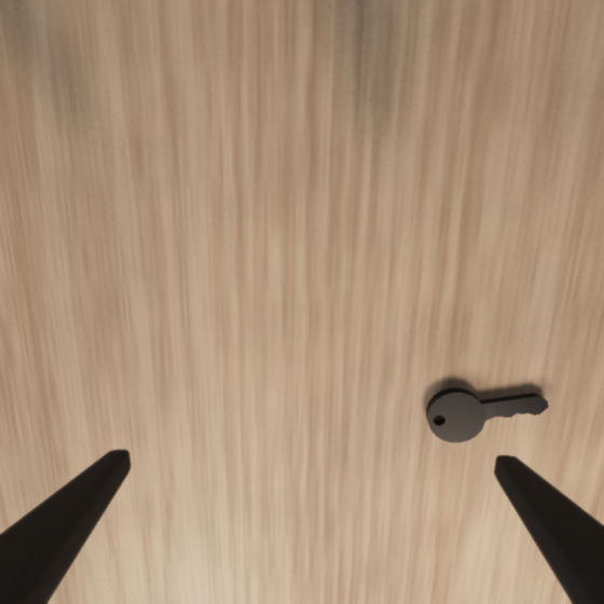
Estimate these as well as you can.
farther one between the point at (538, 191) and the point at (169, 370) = point at (169, 370)
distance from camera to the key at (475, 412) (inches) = 6
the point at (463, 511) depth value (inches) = 6
